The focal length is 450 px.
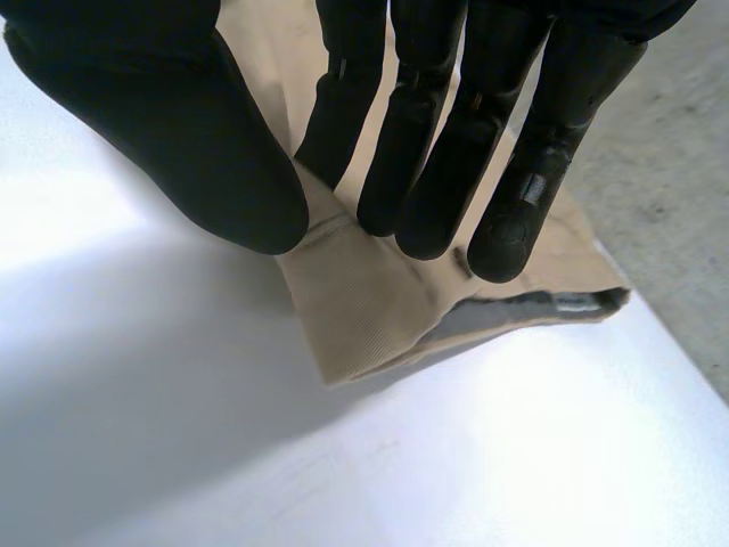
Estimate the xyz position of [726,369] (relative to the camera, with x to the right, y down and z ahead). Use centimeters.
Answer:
(43.0, 11.8, 52.3)

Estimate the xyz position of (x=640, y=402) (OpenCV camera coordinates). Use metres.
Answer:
(0.277, 0.131, 0.439)

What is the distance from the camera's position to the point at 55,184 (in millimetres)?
268

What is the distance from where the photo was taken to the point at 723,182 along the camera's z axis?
1.655 feet

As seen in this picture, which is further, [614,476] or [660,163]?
[660,163]

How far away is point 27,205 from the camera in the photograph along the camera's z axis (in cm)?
25.5

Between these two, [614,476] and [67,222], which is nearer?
[67,222]

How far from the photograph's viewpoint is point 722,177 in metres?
0.51

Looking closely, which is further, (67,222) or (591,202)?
(591,202)

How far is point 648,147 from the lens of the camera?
0.55 meters

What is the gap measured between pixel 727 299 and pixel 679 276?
0.171 feet

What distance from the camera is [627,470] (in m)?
0.38

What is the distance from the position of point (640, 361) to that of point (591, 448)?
0.16 metres

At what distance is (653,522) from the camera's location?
14.31 inches

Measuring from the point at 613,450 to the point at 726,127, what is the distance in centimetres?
38.6

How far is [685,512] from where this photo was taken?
15.35 inches

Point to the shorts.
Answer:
(376, 309)

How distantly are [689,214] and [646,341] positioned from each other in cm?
16.2
